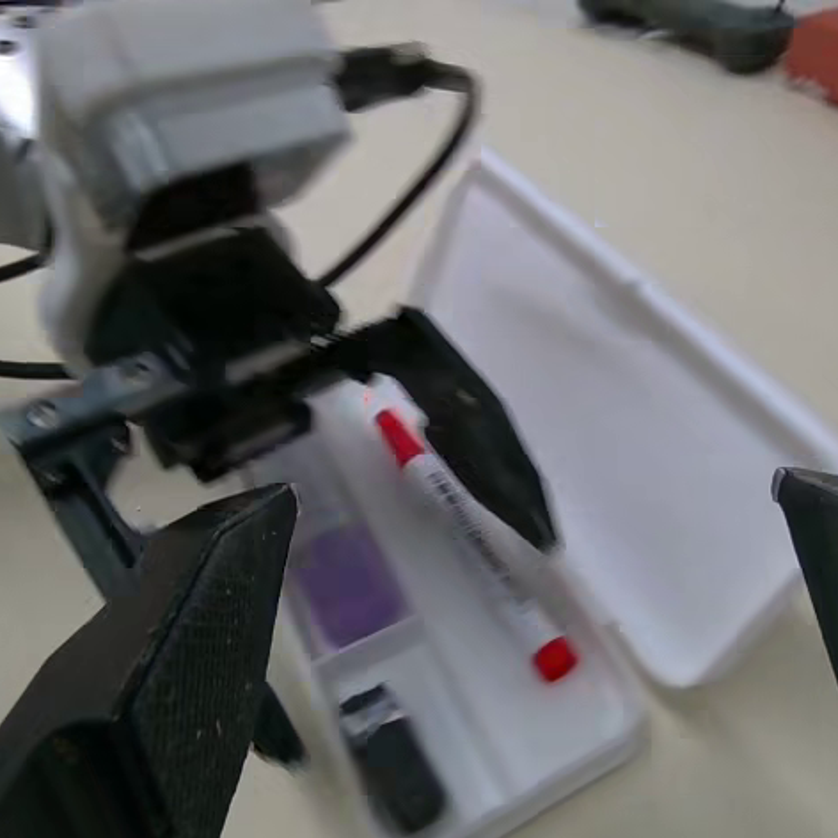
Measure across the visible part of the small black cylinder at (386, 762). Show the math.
Physical size ≈ 1.8 cm
Endpoints: (362, 775), (420, 746)
Apparent size = √((420 - 362)² + (775 - 746)²) = 65 px
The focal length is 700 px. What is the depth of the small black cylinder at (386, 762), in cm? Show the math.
Distance = focal length · physical size / apparent size = 700 · 1.8 / 65 = 19.4 cm
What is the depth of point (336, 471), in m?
0.272
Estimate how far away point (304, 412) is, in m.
0.186
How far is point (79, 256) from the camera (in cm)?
14.1
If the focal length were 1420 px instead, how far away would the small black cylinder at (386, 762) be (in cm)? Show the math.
Distance = focal length · physical size / apparent size = 1420 · 1.8 / 65 = 39.3 cm
